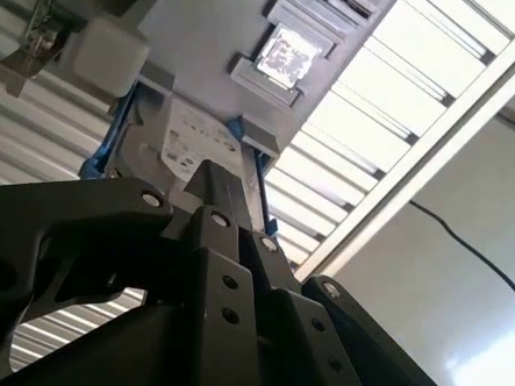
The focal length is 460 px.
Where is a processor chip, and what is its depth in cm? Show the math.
Location: (287, 55)
Edge pixels: (272, 79), (301, 37)
Size in the image = sqrt((301 - 272)^2 + (79 - 37)^2) = 51 px
Actual size: about 3.5 cm
Depth = focal length * actual size / size in the image = 460 * 3.5 / 51 = 31.6 cm
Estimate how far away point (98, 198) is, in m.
0.100
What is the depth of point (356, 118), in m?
0.368
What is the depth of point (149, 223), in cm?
10.5
